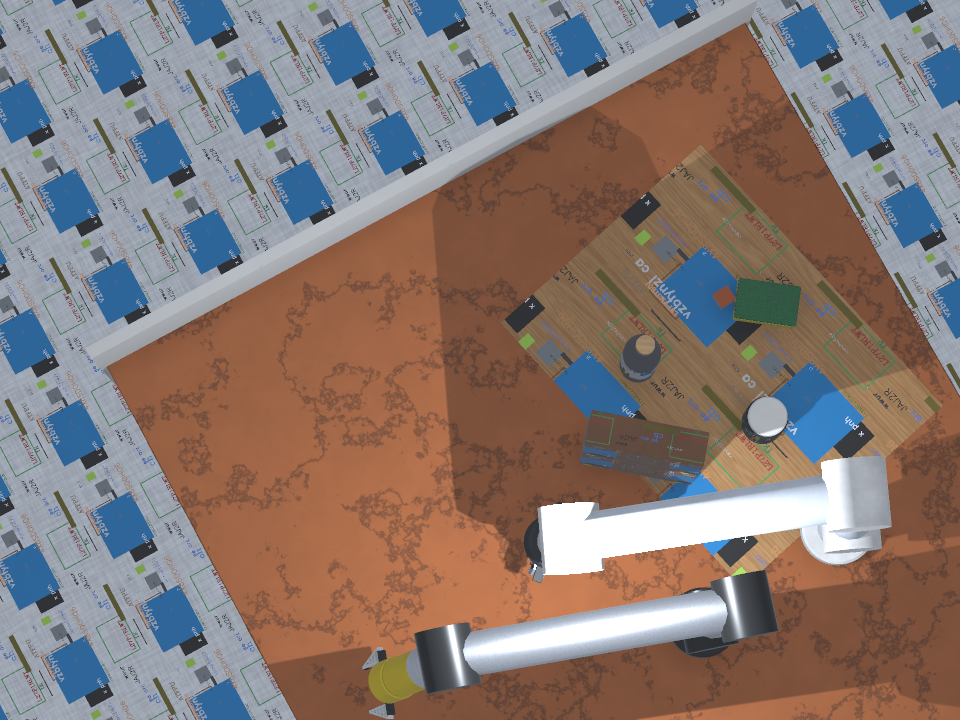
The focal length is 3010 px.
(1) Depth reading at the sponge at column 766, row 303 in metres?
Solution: The sponge at column 766, row 303 lies at roughly 4.90 m from the camera.
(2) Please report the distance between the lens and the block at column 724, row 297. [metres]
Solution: Seen from the camera, the block at column 724, row 297 lies at a depth of 4.90 m.
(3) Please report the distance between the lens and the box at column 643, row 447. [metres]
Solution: The scene depth at the box at column 643, row 447 is 4.60 m.
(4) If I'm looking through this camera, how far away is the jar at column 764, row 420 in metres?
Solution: Relative to the camera, the jar at column 764, row 420 sits at a depth of 4.80 m.
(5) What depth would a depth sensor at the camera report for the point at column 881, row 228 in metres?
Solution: The range from the camera to the point at column 881, row 228 is 5.76 m.
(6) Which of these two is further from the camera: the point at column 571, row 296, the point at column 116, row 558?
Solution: Measured from the camera, the farther of the point at column 571, row 296 and the point at column 116, row 558 is the point at column 116, row 558.
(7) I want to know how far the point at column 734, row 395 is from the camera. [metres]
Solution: The point at column 734, row 395 sits 4.91 m from the camera.
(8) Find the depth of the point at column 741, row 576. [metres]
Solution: The camera sees the point at column 741, row 576 at a depth of 4.47 m.
